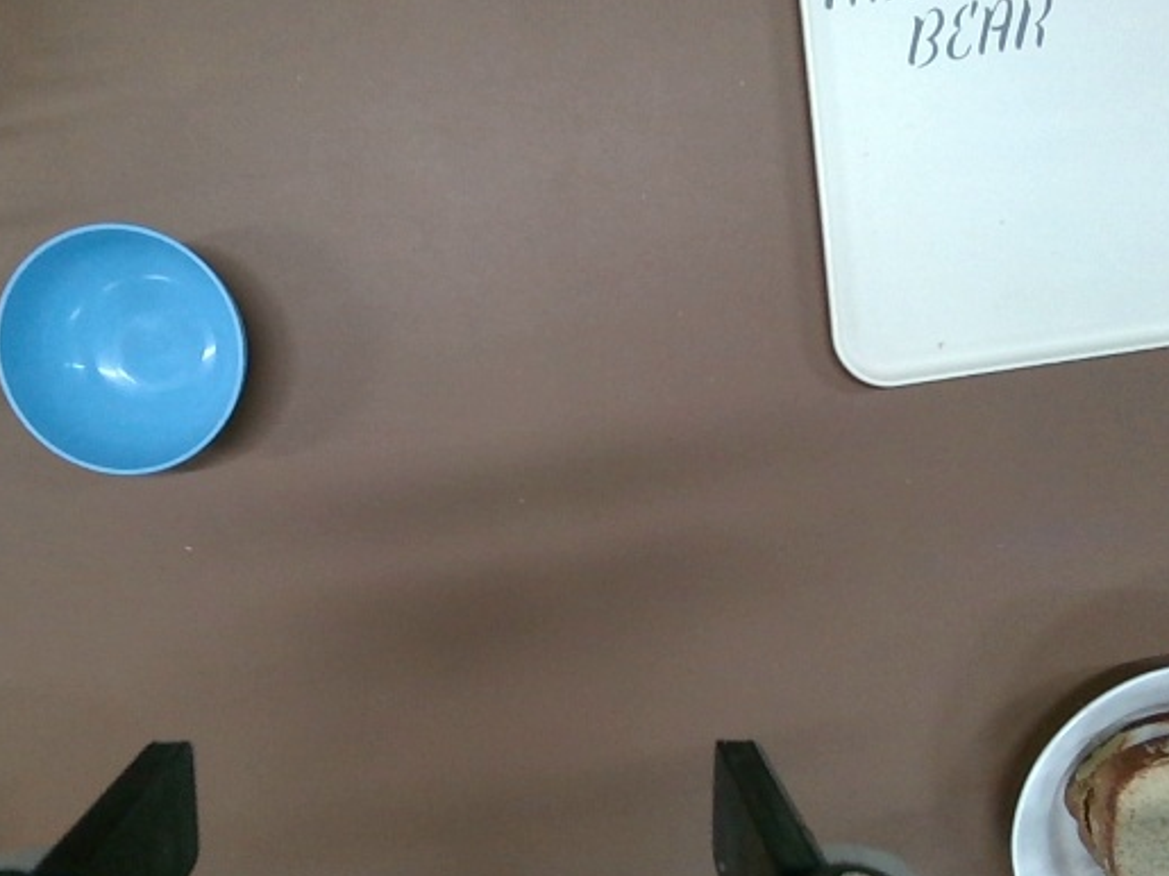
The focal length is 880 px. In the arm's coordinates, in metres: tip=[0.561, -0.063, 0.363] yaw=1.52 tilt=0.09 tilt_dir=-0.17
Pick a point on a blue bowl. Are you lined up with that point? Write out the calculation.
Blue bowl: pixel (121, 332)
Spot straight below the gripper: (503, 423)
Error right in the picture ≈ -0.220 m
Error up in the picture ≈ 0.058 m
Picture right, in the arm's axes = (cos(yaw), sin(yaw)) = (cos(1.52), sin(1.52)) = (0.051, 0.999)
Picture up, in the arm's axes = (-sin(yaw), cos(yaw)) = (-0.999, 0.051)
Move = error right × picture right + error up × picture up = -0.220 × (0.051, 0.999) + 0.058 × (-0.999, 0.051) = (-0.069, -0.217) m
Target = tip + move = (0.561, -0.063) + (-0.069, -0.217) = (0.492, -0.280) m
Length of the move = √((-0.069)² + (-0.217)²) = 0.228 m
Lined up (within 0.02 m)? 0.228 ≥ 0.02, so no
